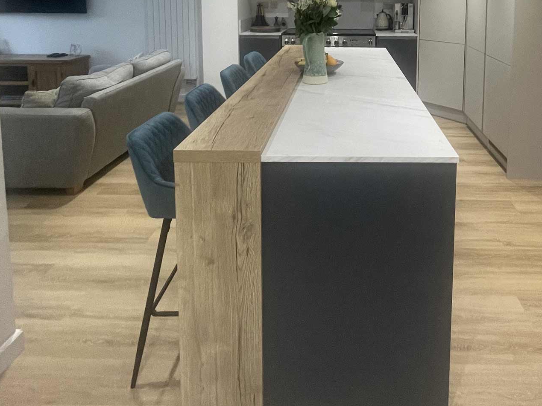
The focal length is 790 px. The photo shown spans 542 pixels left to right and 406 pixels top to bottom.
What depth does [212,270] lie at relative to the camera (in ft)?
7.71

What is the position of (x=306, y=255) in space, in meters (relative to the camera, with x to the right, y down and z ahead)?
(0.11, 0.16, 2.37)

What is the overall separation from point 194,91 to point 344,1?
5816mm

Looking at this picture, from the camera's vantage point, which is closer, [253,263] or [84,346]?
[253,263]

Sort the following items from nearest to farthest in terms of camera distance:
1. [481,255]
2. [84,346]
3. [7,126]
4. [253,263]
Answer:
[253,263], [84,346], [481,255], [7,126]

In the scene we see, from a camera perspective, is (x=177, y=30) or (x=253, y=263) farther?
(x=177, y=30)

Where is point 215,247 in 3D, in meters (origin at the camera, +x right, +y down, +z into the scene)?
(-0.16, 0.13, 2.33)

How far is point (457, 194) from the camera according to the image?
206 inches

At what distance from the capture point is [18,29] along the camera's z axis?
9478mm

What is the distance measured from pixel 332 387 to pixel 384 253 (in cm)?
47

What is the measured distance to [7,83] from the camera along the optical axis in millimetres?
9105

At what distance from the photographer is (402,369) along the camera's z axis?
2437 mm

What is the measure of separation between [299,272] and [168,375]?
76 cm

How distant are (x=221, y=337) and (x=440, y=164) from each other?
84 centimetres

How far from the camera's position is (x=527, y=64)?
5360mm

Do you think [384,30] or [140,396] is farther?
[384,30]

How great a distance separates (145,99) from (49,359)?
11.9 ft

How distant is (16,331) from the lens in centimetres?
300

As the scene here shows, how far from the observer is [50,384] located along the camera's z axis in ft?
9.08

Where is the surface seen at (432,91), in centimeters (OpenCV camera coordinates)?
(168, -116, 813)

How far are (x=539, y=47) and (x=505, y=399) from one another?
341 centimetres

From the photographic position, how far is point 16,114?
5039 millimetres

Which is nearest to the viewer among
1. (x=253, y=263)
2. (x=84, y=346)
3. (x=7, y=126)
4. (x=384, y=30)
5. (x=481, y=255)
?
(x=253, y=263)
